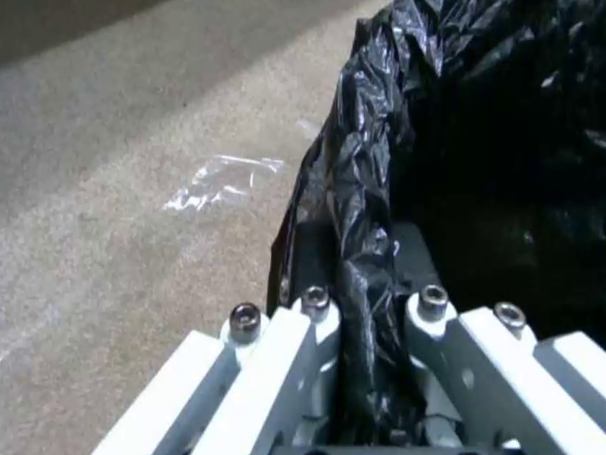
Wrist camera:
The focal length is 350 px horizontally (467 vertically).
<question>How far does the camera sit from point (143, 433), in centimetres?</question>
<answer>6.7 centimeters</answer>
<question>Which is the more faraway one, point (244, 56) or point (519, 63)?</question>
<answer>point (244, 56)</answer>
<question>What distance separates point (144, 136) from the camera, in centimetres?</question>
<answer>42.0 centimeters</answer>
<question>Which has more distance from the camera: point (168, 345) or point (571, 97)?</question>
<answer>point (168, 345)</answer>
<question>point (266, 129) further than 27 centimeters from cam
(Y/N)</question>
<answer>Y</answer>
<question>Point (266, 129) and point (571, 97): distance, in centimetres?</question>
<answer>34.0 centimeters</answer>
